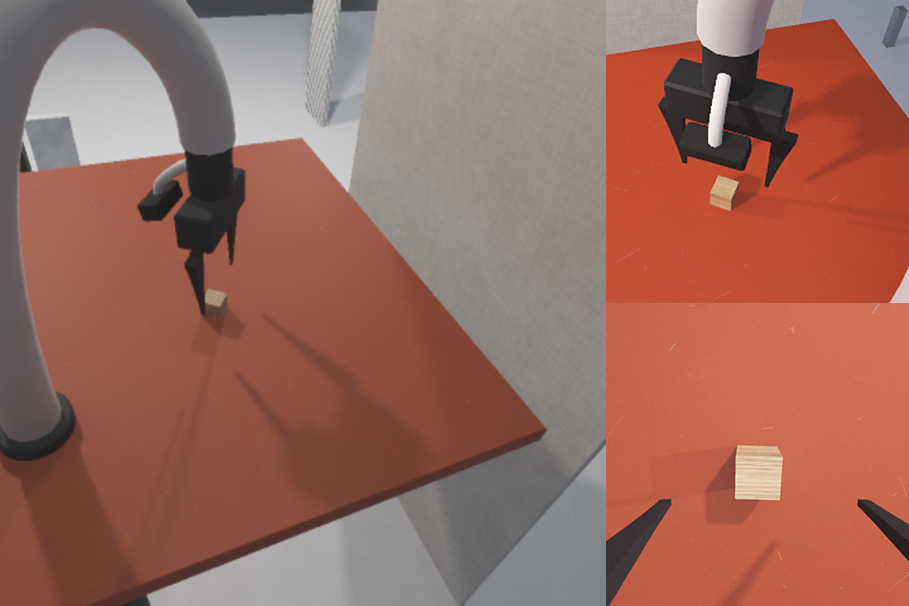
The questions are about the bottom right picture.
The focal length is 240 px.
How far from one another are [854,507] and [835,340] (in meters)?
0.13

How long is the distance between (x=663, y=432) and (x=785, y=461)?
9.7 centimetres

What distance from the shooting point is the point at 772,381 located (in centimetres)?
17.1

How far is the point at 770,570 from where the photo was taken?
215mm

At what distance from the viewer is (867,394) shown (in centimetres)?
17.7

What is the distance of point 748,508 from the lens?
0.646 ft

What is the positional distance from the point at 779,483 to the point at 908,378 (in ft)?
0.39

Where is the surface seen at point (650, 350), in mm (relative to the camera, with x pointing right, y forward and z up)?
(-75, 161, 73)

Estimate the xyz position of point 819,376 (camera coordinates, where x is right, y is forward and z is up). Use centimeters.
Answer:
(4.4, 17.2, 5.5)

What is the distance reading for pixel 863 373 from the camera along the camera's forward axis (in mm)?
173

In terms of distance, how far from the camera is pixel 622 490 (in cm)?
18.8

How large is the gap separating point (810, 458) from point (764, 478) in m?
0.05

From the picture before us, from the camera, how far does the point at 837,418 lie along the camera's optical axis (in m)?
0.18

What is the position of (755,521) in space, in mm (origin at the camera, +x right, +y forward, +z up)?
(-2, 201, -57)

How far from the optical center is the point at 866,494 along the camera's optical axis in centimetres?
19.8

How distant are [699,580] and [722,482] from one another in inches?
3.93

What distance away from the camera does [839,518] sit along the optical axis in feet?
0.67
